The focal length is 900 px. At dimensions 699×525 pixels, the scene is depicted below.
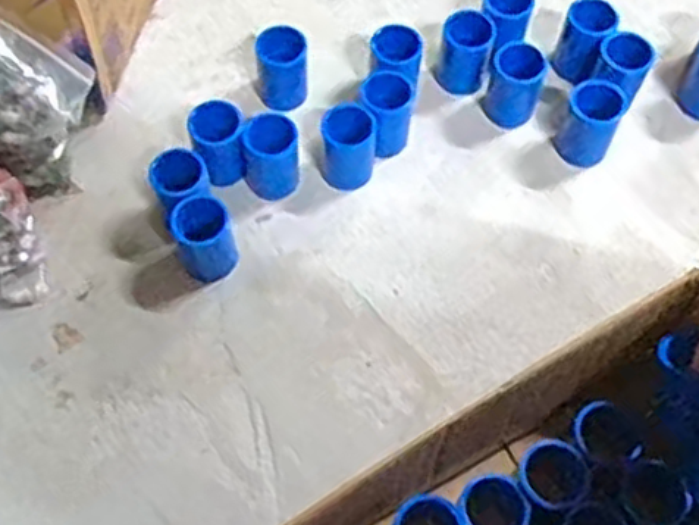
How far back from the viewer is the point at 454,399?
0.58m

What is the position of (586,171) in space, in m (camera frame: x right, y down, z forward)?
(0.175, -0.067, 0.668)

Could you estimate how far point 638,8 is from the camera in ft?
2.46

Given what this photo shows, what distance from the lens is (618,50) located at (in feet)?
2.18

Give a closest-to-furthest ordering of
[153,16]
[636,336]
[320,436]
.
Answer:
1. [636,336]
2. [320,436]
3. [153,16]

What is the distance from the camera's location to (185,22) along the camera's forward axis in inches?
28.25

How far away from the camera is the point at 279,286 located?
0.62 m

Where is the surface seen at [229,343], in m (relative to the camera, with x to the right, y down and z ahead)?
(-0.080, 0.054, 0.601)

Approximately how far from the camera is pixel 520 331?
610 millimetres

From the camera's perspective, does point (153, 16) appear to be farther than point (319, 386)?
Yes

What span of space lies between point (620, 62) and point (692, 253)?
0.486ft

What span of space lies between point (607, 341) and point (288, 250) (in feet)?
0.77

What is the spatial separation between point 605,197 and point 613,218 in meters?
0.02

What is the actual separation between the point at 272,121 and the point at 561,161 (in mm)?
220

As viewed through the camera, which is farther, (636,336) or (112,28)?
(112,28)

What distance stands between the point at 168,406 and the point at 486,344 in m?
0.21

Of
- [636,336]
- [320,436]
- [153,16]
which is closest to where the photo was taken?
[636,336]

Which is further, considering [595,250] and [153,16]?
[153,16]

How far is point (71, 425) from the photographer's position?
0.57 meters

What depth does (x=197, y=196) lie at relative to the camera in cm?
60.1

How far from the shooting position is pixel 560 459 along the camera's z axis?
0.51 metres

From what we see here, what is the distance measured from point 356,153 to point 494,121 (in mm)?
114

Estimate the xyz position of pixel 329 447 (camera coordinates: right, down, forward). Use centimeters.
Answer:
(-1.3, 11.7, 56.6)
